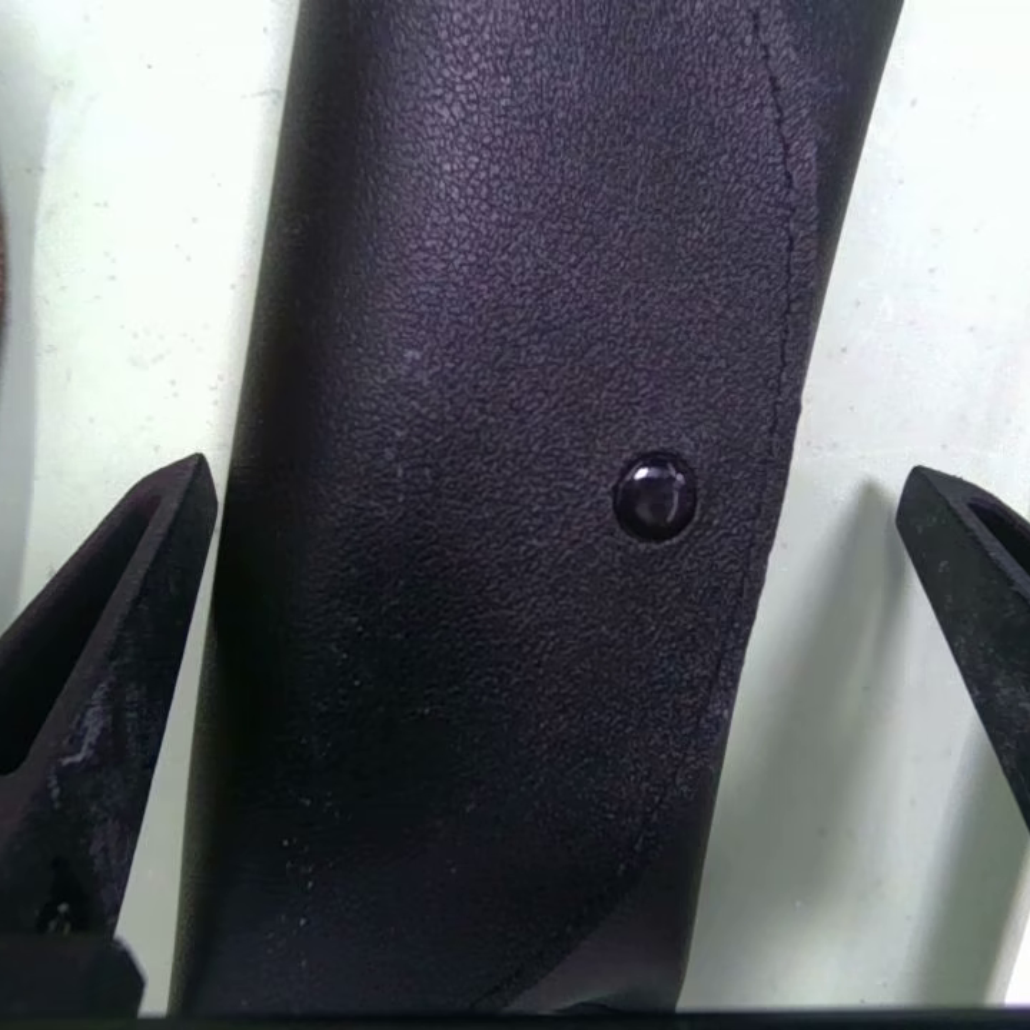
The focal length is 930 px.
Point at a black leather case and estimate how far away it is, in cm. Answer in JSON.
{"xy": [565, 169], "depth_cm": 9.6}
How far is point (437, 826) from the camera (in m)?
0.107
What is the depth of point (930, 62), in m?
0.124
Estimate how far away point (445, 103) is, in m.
0.094
